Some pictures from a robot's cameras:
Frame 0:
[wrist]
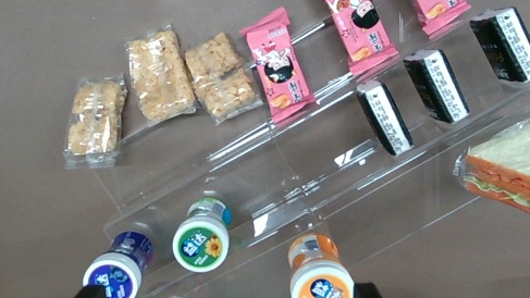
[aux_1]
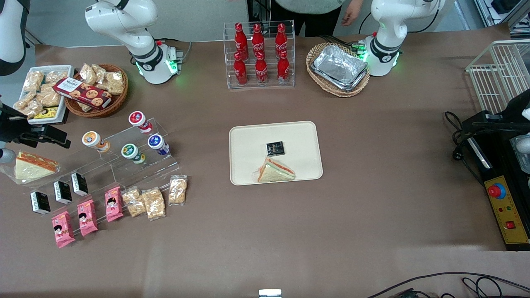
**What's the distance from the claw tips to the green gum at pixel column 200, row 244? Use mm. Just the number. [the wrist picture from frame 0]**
272

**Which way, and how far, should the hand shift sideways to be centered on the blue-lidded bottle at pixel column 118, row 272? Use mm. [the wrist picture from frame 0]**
135 left

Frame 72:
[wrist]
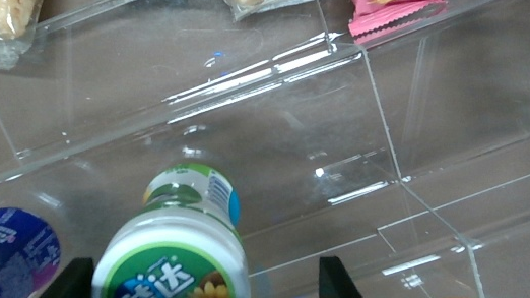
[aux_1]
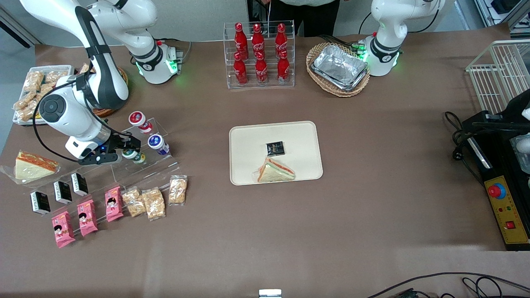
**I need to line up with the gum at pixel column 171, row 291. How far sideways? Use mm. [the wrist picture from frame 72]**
12 left

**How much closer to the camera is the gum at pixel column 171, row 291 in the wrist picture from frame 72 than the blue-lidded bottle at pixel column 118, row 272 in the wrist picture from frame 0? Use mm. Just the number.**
287

